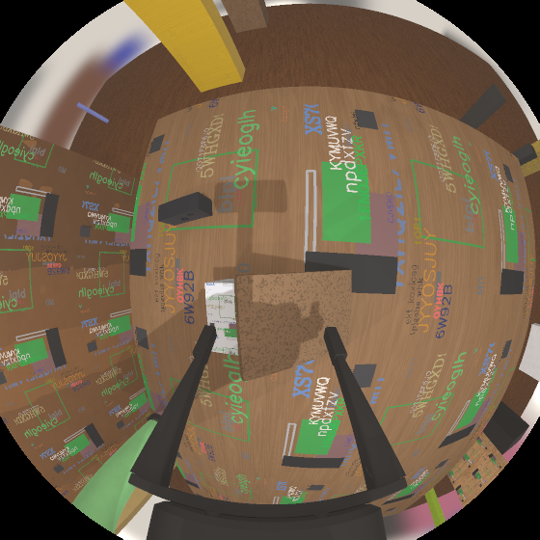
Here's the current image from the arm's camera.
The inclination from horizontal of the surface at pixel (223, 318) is 0 deg.
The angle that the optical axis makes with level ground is 79 deg.
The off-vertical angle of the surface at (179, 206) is 90 deg.
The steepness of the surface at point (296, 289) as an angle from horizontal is 39 deg.
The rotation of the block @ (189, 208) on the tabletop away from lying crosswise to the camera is 6 deg.
